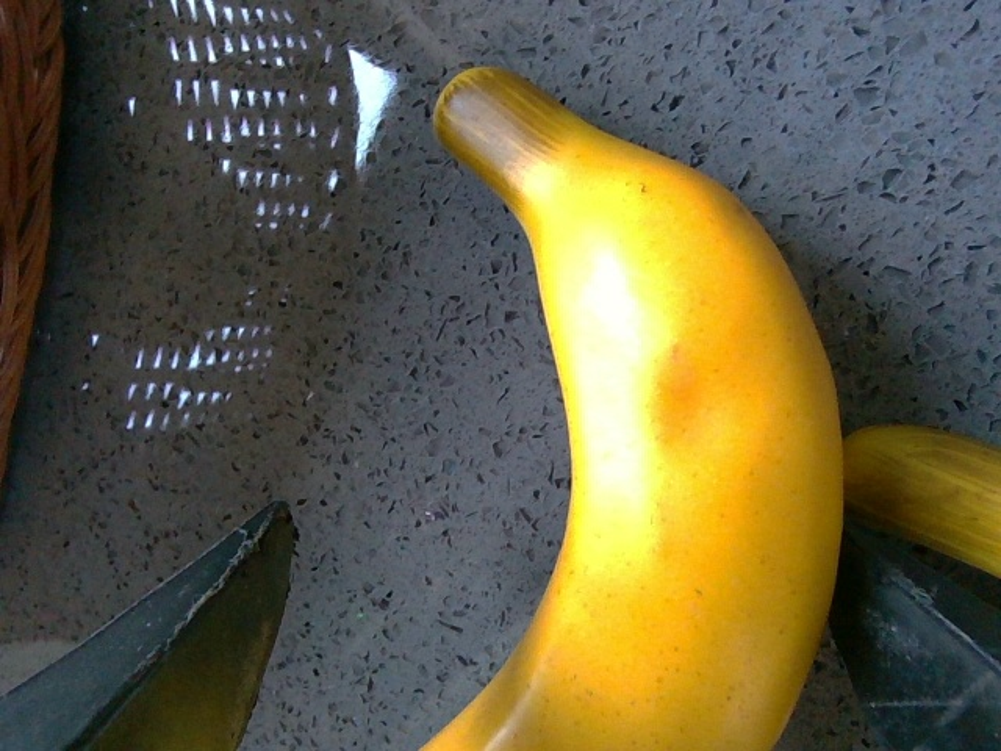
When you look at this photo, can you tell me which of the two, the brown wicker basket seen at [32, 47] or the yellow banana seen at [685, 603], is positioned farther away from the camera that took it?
The brown wicker basket, it's more distant.

